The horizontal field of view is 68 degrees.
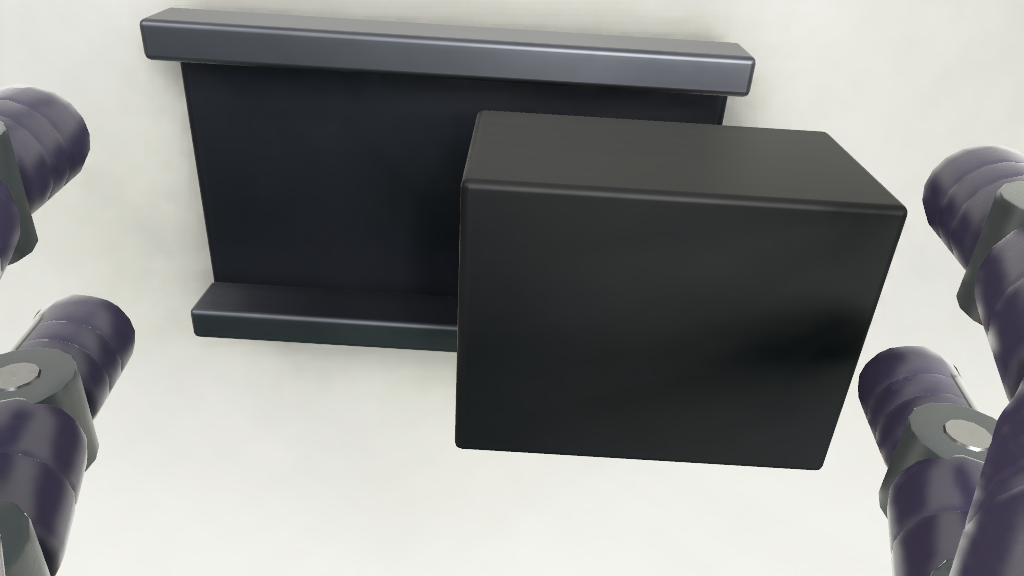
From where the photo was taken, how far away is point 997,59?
25.0cm

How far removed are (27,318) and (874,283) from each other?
311mm

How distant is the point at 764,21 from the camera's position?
24.6 centimetres

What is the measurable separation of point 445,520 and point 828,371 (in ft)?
0.723

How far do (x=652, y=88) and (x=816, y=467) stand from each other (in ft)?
0.382

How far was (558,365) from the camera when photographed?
191 mm

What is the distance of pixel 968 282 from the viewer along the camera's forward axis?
4.78 inches

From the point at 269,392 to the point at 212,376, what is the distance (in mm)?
24

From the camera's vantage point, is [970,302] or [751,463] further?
[751,463]

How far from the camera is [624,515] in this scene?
355 millimetres

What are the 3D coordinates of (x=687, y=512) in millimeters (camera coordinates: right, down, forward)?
(81, 104, 353)

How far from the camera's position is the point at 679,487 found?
34.5cm

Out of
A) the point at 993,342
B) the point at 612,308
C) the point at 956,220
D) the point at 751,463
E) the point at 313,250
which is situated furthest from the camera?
the point at 313,250

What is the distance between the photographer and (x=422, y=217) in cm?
27.2

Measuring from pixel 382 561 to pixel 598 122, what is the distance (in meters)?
0.258

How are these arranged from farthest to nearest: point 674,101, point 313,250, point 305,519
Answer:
point 305,519
point 313,250
point 674,101

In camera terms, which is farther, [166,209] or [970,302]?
[166,209]

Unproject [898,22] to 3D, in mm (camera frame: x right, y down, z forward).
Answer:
(124, -85, 245)

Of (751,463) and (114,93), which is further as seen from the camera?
(114,93)

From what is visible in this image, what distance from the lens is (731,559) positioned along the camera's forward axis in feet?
1.203

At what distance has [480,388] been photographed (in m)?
0.196

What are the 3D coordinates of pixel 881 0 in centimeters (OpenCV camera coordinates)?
(11.7, -9.1, 24.2)

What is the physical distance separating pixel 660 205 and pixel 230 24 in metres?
0.138
